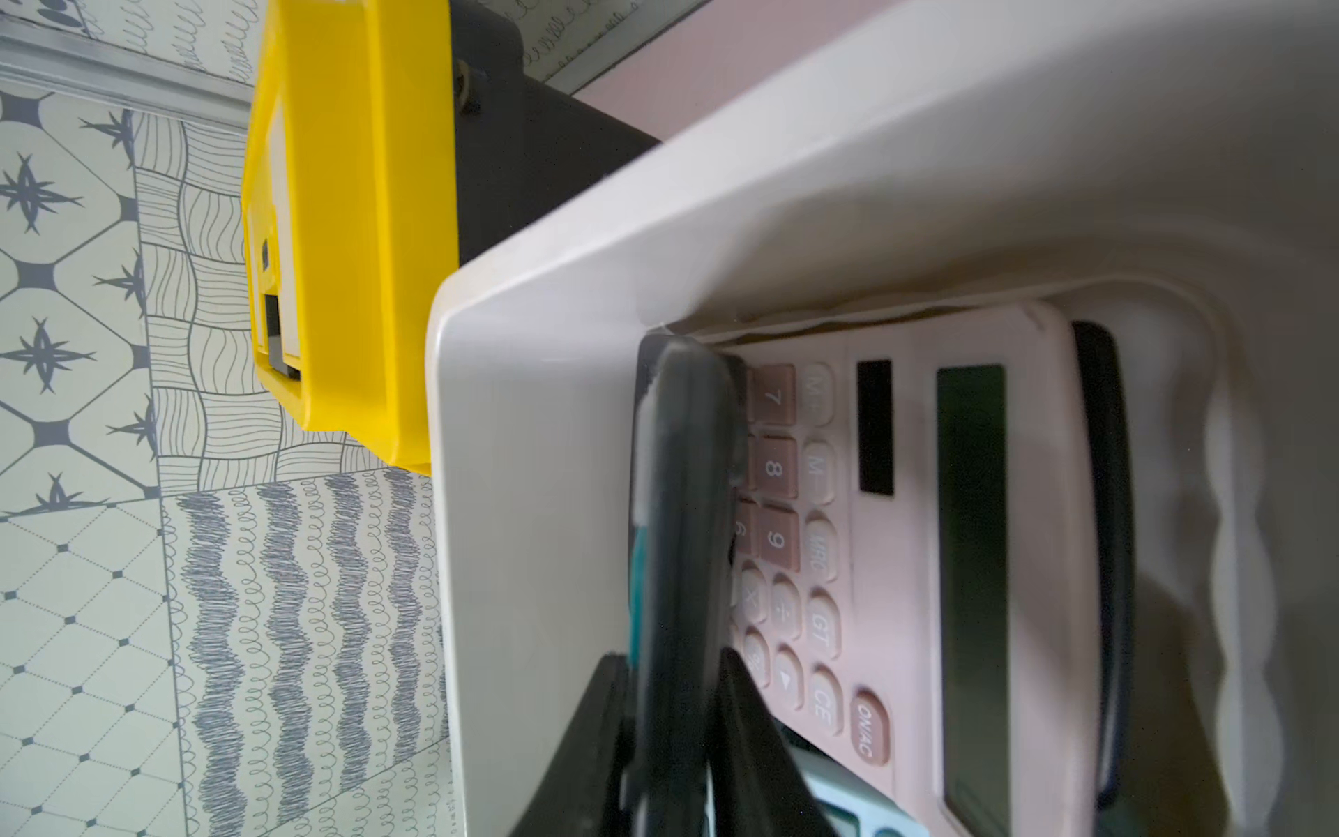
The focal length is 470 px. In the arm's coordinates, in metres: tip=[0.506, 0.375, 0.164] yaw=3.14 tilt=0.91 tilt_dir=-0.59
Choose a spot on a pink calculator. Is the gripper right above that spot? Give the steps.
Pink calculator: pixel (869, 544)
Spot straight below the gripper: (806, 601)
Gap right in the image ≈ 0.019 m
Gap up in the image ≈ 0.020 m
Image right, in the arm's axes = (cos(yaw), sin(yaw)) = (cos(3.14), sin(3.14)) = (-1.000, 0.002)
Image up, in the arm's axes = (-sin(yaw), cos(yaw)) = (-0.002, -1.000)
Move = gap right × image right + gap up × image up = 0.019 × (-1.000, 0.002) + 0.020 × (-0.002, -1.000) = (-0.019, -0.020) m
Goal = tip + move = (0.506, 0.375) + (-0.019, -0.020) = (0.487, 0.355) m
Length of the move = √((-0.019)² + (-0.020)²) = 0.028 m
Lined up (within 0.02 m)? 0.028 ≥ 0.02, so no
